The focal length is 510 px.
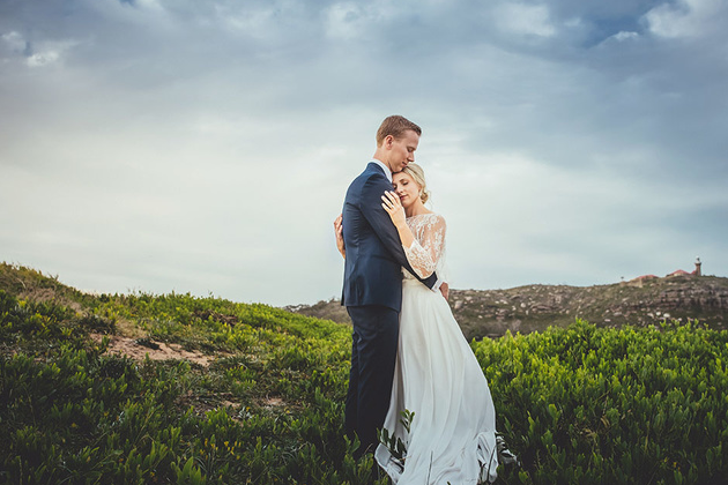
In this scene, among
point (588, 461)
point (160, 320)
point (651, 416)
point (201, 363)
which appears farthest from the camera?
point (160, 320)

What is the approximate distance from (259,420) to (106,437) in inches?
63.5

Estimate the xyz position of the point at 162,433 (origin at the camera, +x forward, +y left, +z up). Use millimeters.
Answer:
(5415, 2002, -1909)

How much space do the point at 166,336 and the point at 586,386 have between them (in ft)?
25.1

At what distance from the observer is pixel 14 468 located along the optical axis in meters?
4.56

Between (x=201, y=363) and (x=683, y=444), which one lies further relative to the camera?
(x=201, y=363)

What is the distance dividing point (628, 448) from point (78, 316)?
903 cm

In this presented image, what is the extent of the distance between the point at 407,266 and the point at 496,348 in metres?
5.43

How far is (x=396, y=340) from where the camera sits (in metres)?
4.99

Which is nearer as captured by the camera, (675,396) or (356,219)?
(356,219)

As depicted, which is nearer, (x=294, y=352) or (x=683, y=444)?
(x=683, y=444)

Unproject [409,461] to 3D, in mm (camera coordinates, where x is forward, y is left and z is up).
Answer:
(4657, -416, -1946)

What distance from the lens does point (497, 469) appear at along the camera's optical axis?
4829 mm

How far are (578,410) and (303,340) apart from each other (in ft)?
27.3

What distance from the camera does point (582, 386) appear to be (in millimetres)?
6744

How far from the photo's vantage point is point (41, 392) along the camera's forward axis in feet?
19.9

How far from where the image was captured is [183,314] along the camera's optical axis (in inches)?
508

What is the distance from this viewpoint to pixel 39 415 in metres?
5.64

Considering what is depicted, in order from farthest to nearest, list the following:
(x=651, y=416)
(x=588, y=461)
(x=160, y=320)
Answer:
(x=160, y=320)
(x=651, y=416)
(x=588, y=461)

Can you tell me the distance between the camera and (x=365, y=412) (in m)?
5.18

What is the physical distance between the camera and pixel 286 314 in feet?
56.1

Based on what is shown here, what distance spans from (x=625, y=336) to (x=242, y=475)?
7.63 m

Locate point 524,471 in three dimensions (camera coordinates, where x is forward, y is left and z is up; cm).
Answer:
(451, -141, -201)
